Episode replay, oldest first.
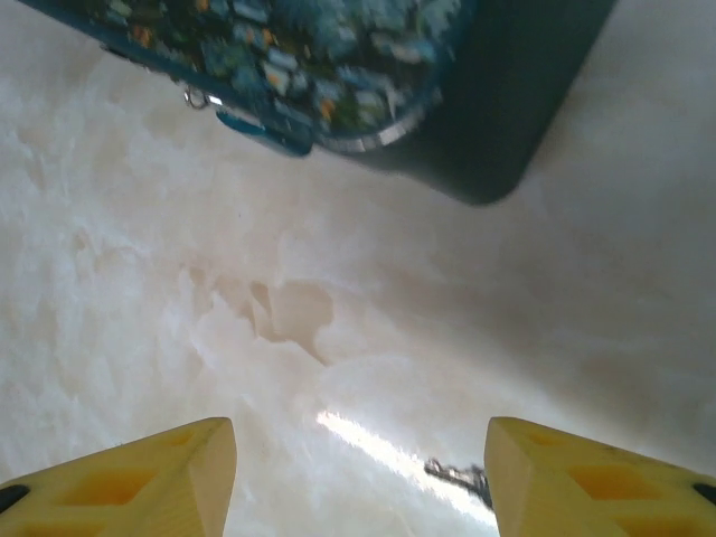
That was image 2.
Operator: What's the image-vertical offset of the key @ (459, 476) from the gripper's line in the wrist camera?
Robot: 4.1 cm down
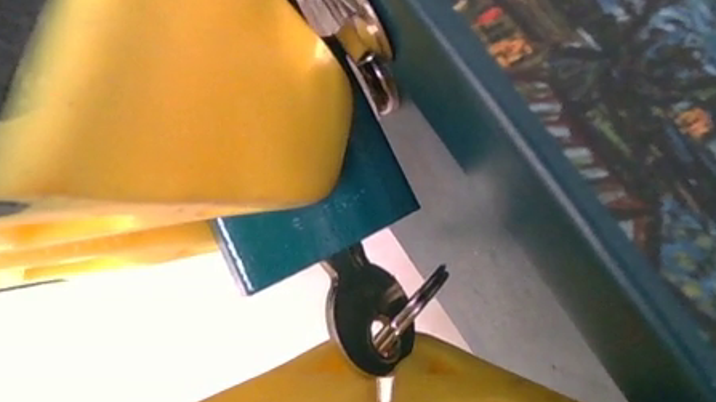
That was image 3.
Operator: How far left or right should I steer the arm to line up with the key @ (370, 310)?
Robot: 0.2 cm left
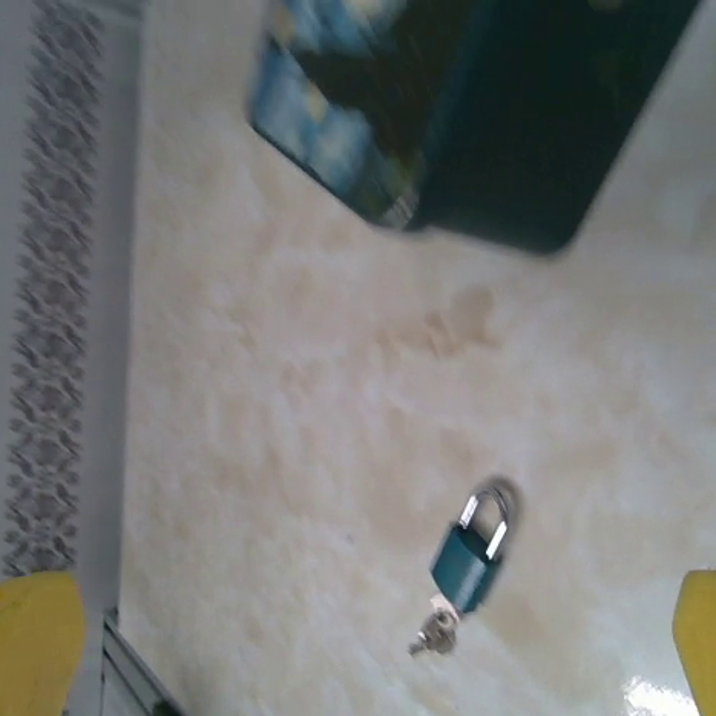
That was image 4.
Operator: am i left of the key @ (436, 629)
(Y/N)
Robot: Y
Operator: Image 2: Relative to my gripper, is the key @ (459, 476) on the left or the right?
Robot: right
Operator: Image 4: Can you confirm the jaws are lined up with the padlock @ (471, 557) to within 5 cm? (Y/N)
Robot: N
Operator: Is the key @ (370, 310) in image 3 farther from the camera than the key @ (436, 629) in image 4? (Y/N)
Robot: N
